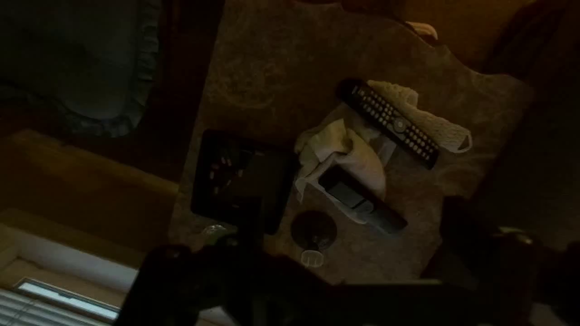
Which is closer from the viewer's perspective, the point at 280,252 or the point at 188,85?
the point at 280,252

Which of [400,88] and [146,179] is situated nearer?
[400,88]

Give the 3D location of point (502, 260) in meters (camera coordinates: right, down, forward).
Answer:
(0.062, 0.028, 0.097)

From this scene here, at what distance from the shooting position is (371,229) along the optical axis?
0.664 m

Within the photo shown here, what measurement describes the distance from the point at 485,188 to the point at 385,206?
182 millimetres

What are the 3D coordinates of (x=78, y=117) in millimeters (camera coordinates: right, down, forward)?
(-493, -108, 770)

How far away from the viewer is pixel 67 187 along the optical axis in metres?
1.073

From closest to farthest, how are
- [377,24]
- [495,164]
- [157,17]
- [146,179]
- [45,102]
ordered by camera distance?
[377,24] → [495,164] → [157,17] → [45,102] → [146,179]

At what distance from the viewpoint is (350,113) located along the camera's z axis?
0.562m

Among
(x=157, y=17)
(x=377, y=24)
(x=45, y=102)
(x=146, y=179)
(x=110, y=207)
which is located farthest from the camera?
(x=146, y=179)

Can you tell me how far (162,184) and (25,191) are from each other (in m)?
0.407

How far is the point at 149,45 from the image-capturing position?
0.702m

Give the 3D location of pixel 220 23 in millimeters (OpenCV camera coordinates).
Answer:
(-117, -234, 552)

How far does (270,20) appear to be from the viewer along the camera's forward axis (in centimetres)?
54.1

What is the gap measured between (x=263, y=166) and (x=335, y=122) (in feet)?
0.550

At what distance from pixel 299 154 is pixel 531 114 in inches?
15.44

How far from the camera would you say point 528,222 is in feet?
1.686

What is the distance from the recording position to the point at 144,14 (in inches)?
26.66

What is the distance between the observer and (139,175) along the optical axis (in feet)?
4.130

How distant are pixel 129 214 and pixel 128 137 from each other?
34.3 centimetres

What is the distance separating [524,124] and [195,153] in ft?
1.919

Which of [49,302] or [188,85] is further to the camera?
[188,85]

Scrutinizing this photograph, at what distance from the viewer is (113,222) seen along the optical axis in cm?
98.8
